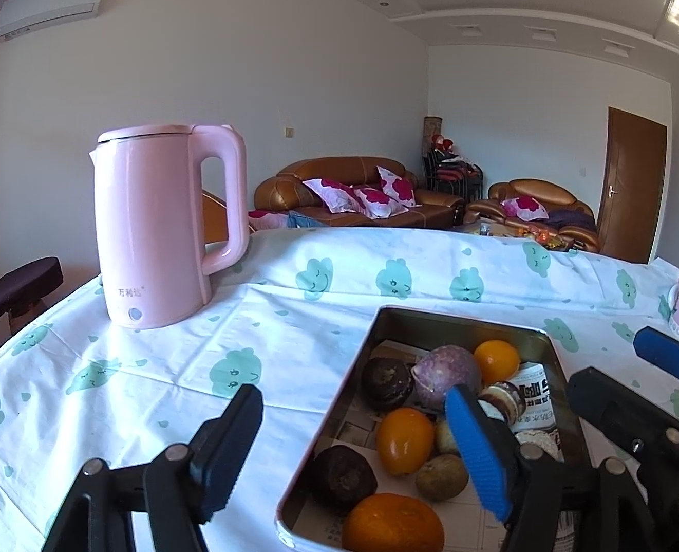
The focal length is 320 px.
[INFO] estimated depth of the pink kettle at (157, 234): 0.287 m
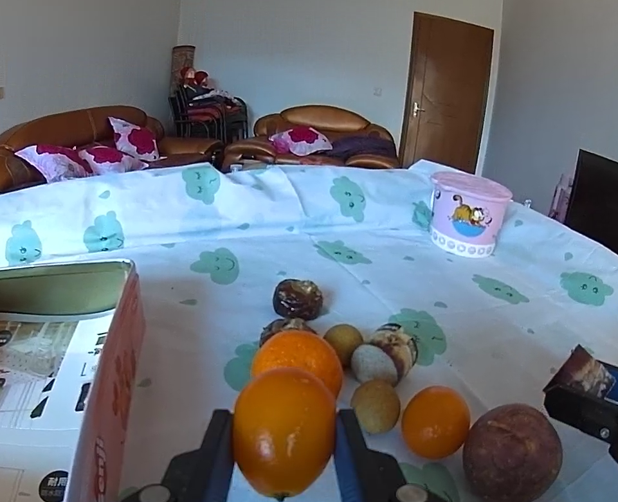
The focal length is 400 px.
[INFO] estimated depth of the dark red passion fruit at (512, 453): 0.130 m
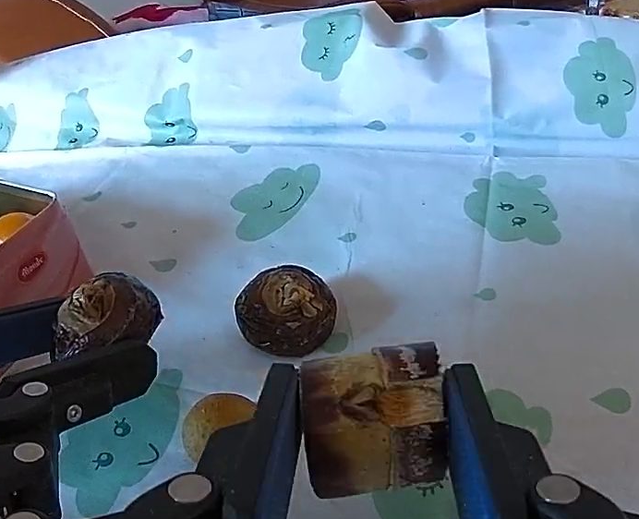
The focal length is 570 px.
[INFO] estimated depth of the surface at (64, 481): 0.177 m
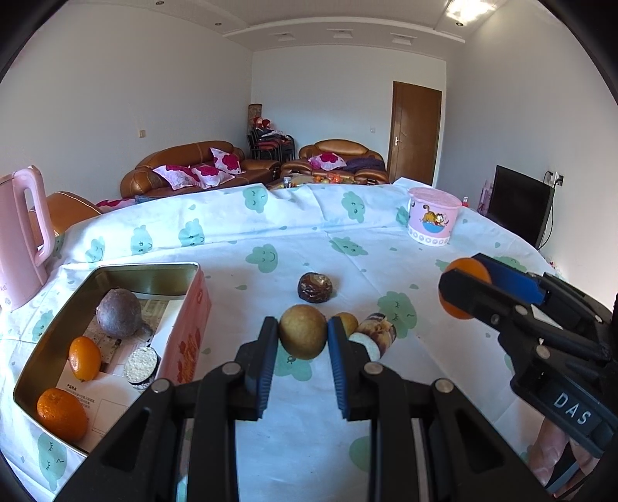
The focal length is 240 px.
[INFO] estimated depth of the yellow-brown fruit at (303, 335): 0.110 m
